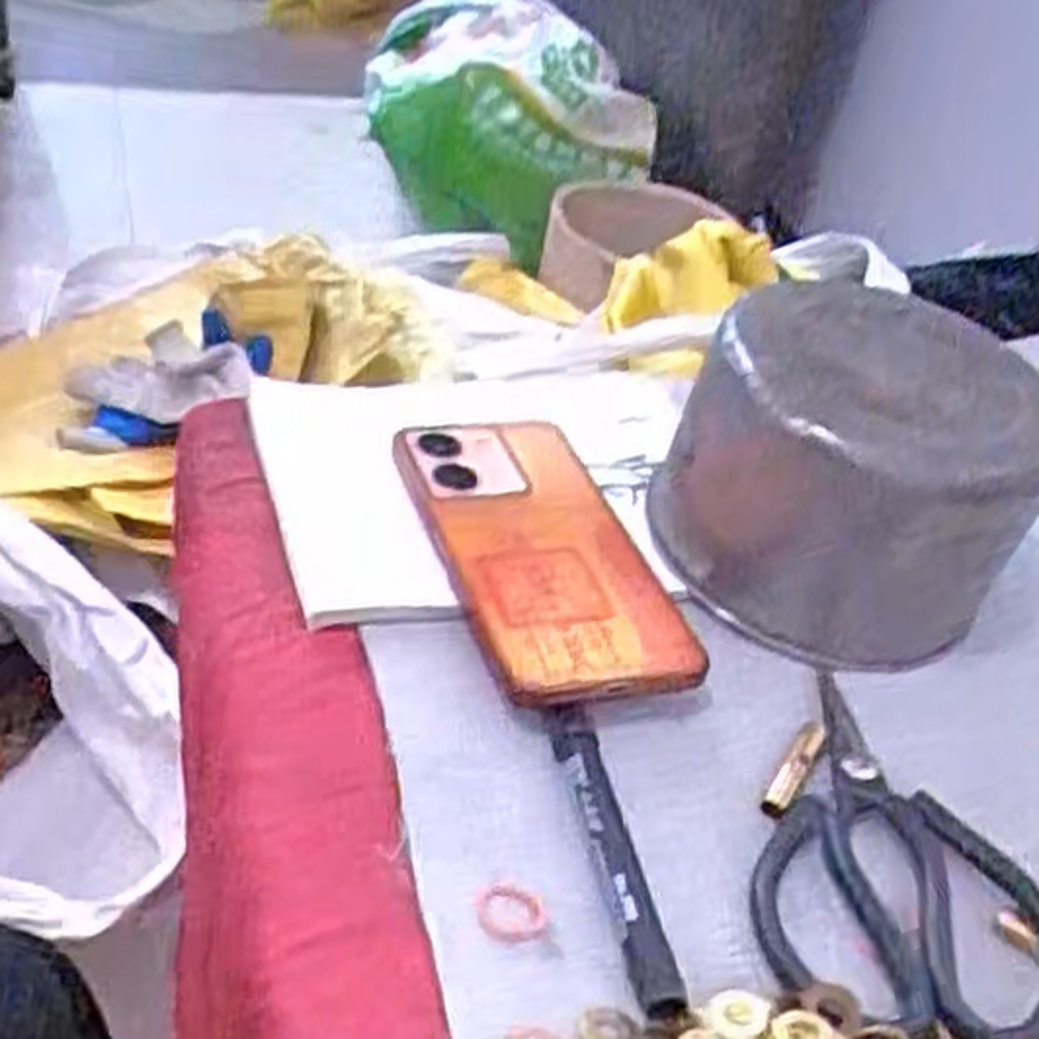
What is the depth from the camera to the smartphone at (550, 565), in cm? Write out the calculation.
Edges: (454, 426), (618, 699)
Actual size across the line of sight ≈ 12.4 cm
Size in pixels = √((618 − 454)² + (699 − 426)²) = 318 px
Focal length ≈ 1350 px
Depth = focal length × actual size / size in pixels = 1350 × 12.4 / 318 = 52.6 cm
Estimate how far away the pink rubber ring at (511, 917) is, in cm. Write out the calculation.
Edges: (475, 913), (547, 913)
Actual size across the line of sight ≈ 2.2 cm
Size in pixels = 547 − 475 = 72 px
Depth = focal length × actual size / size in pixels = 1350 × 2.2 / 72 = 41.3 cm
